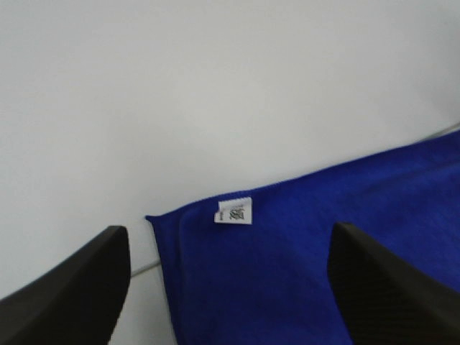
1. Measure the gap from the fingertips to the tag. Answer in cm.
roughly 16.4 cm
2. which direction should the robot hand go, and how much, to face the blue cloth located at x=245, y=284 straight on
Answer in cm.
right by 1.4 cm / down by 10.4 cm
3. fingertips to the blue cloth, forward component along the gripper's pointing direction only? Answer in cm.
roughly 10.5 cm
